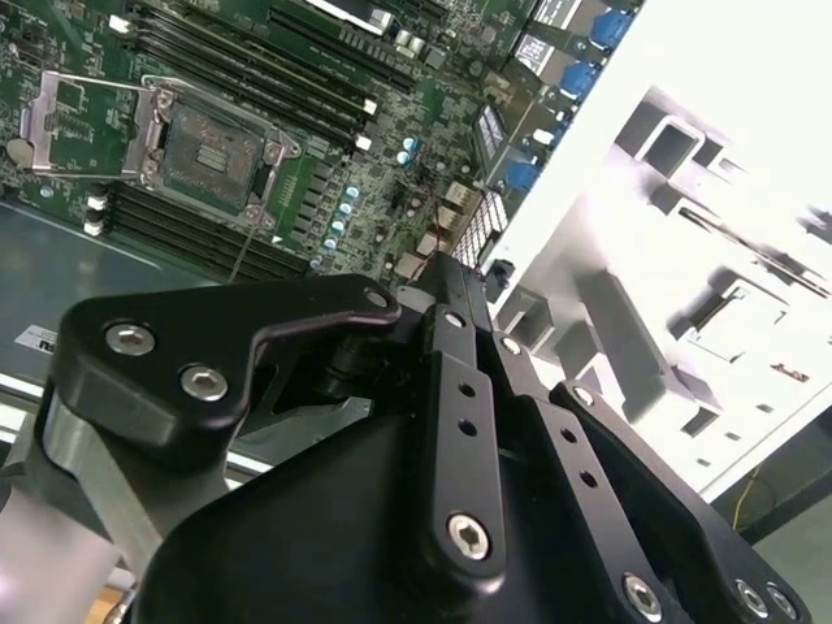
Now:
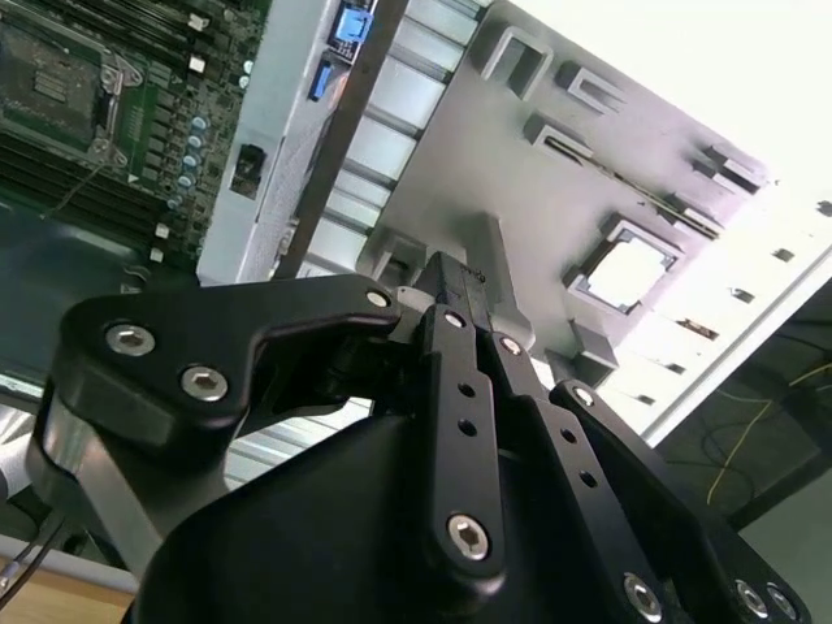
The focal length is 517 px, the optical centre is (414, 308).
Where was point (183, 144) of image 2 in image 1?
[331, 209]
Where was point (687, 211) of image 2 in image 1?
[805, 273]
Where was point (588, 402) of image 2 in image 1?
on the gripper
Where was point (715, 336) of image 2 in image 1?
[807, 379]
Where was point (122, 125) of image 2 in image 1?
[275, 192]
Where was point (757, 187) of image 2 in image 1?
out of view
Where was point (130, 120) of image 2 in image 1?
[283, 187]
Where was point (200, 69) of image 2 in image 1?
[366, 147]
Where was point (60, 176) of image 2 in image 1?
[208, 237]
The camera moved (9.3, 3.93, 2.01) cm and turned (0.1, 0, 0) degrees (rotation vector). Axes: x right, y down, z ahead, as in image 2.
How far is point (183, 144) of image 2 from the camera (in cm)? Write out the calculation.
Match in image 1: (331, 209)
Lens distortion: small
Without the rotation = (331, 209) rotated by (-0.1, 0, 0) degrees = (331, 210)
Disparity in x = 331 - 183 = 148 px
Pixels from centre = 331 - 414 = -83 px
Depth = (focal length × move right - pixels from centre × move ahead) / disparity = (517 × 9.3 - (-83) × 2.01) / 148 = (4808.1 - (-166.83)) / 148 = 4974.93 / 148 = 33.6 cm
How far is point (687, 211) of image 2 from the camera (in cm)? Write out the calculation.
Match in image 1: (805, 273)
Lens distortion: small
Without the rotation = (805, 273) rotated by (-0.1, 0, 0) degrees = (805, 274)
Disparity in x = 805 - 687 = 118 px
Pixels from centre = 805 - 414 = 391 px
Depth = (focal length × move right - pixels from centre × move ahead) / disparity = (517 × 9.3 - 391 × 2.01) / 118 = (4808.1 - 785.91) / 118 = 4022.19 / 118 = 34.1 cm
